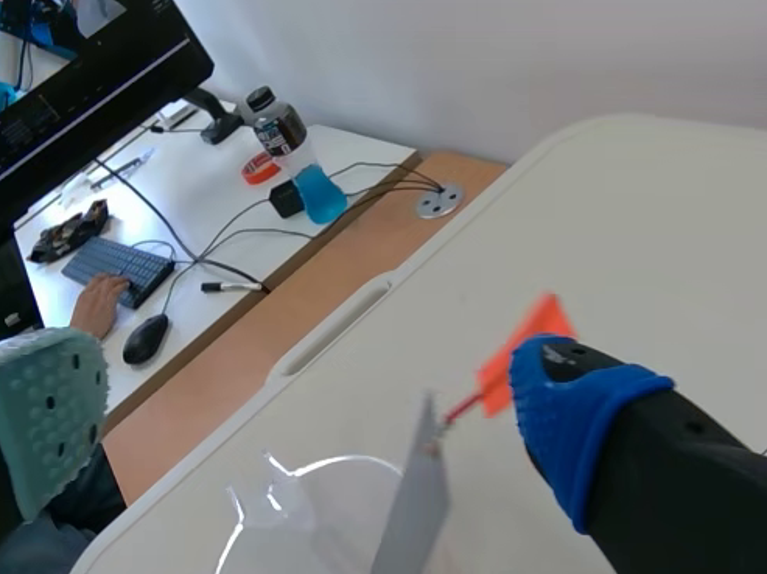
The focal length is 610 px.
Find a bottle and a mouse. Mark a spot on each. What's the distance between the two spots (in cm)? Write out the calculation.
Bottle: pixel (282, 133), depth ≈ 89.2 cm
Mouse: pixel (147, 336), depth ≈ 97.5 cm
Gap in the image plane ≈ 37.6 cm
Depth gap = 97.5 − 89.2 = 8.3 cm
Straight-line distance = √(gap in the image plane² + depth gap²) = √(37.6² + 8.3²) = 38.5 cm
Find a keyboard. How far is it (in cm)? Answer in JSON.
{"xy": [98, 257], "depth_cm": 130.8}
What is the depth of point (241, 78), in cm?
148.9
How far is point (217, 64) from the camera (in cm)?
154.6
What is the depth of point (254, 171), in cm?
126.8
